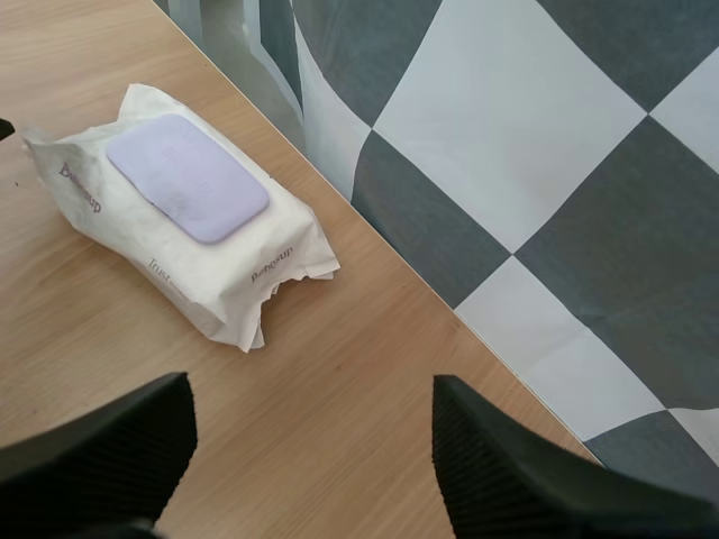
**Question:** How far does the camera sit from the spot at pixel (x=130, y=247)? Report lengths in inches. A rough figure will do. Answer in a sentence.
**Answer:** The spot at pixel (x=130, y=247) lies at roughly 12 inches from the camera.

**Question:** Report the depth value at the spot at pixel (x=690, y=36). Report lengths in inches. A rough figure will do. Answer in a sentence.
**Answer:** Measured from the camera, the spot at pixel (x=690, y=36) is 7 inches away.

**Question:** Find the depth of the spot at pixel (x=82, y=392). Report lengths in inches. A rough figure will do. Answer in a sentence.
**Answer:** The estimated depth of the spot at pixel (x=82, y=392) from the camera is 12 inches.

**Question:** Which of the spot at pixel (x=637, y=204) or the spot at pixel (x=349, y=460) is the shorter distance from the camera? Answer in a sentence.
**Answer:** Between the spot at pixel (x=637, y=204) and the spot at pixel (x=349, y=460), the one that comes first in depth is the spot at pixel (x=637, y=204).

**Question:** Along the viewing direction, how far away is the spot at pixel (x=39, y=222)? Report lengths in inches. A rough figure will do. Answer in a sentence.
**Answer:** Judging by eye, the spot at pixel (x=39, y=222) is 14 inches from the camera.

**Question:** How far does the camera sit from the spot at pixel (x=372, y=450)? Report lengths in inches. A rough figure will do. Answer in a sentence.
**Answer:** From the lens, the spot at pixel (x=372, y=450) is about 13 inches away.

